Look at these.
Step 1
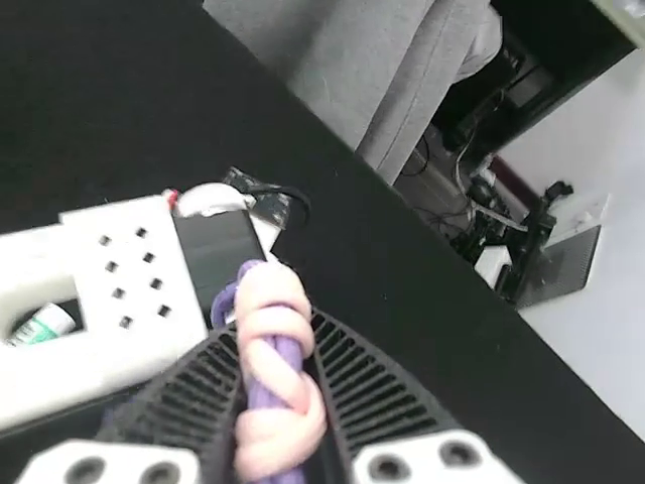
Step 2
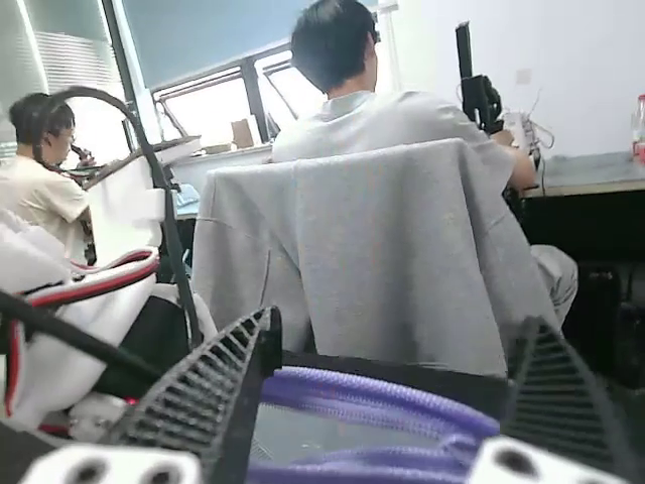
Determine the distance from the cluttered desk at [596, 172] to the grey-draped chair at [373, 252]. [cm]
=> 92.0 centimetres
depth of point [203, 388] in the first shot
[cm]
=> 9.3 centimetres
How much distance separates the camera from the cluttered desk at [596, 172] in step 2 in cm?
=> 120.1 centimetres
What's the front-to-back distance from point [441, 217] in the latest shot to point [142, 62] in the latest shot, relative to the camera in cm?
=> 223.0 centimetres
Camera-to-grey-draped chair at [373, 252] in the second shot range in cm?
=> 58.7 centimetres
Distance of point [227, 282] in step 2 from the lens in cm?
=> 66.8 centimetres
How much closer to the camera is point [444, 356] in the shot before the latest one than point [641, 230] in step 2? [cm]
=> 70.9 centimetres
